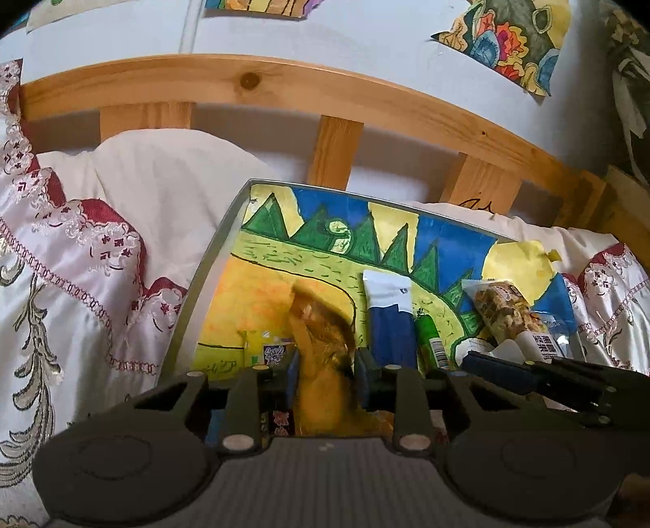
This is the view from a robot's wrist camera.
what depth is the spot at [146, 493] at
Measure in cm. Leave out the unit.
4
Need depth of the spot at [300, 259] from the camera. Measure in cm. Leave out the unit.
27
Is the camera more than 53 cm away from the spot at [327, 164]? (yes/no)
no
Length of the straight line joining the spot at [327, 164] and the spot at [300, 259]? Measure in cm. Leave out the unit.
13
